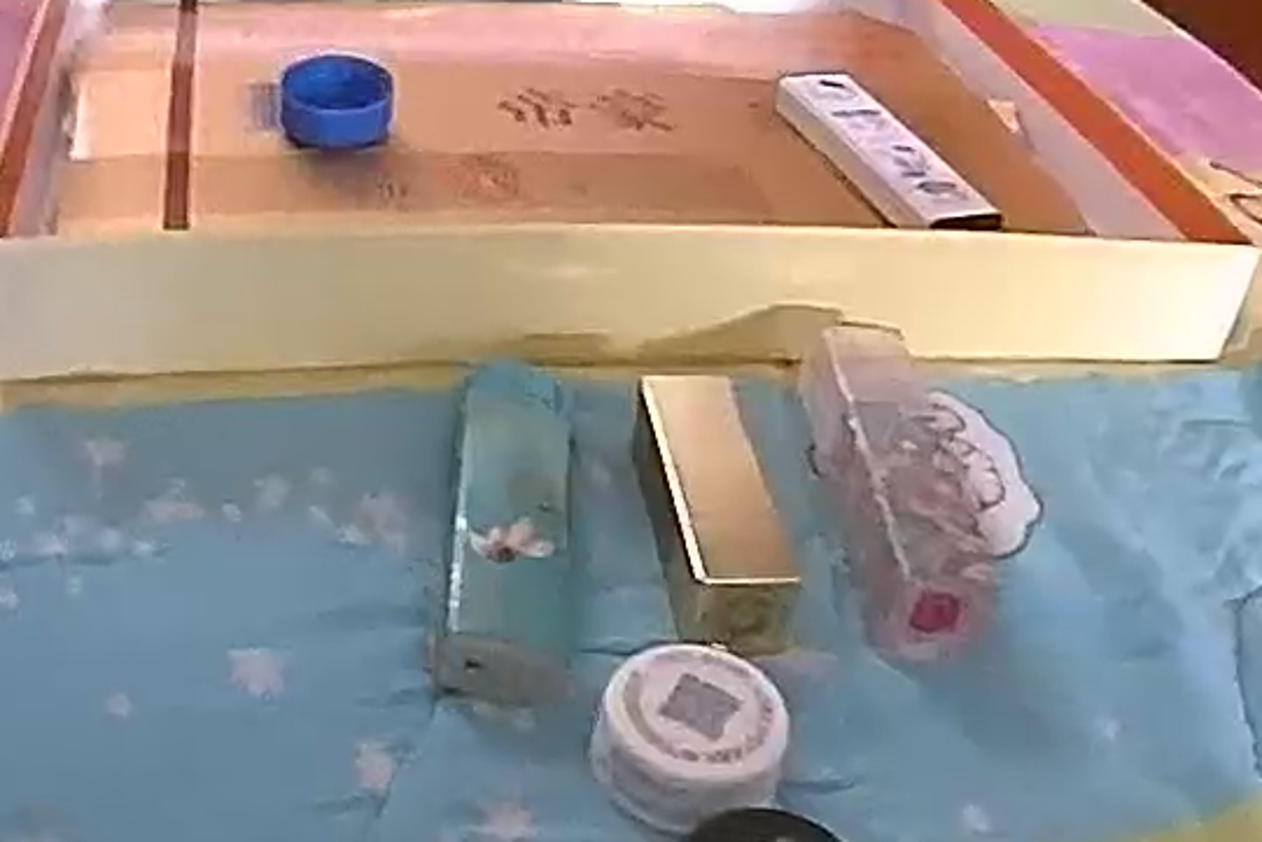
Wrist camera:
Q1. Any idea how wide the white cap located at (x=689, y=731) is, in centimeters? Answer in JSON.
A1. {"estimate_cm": 3.0}

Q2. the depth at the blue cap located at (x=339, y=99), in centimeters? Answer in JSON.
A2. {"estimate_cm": 37.6}

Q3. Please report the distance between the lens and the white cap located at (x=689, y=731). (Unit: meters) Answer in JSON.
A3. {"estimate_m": 0.213}

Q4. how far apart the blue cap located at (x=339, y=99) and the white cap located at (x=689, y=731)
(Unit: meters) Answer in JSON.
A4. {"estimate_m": 0.228}

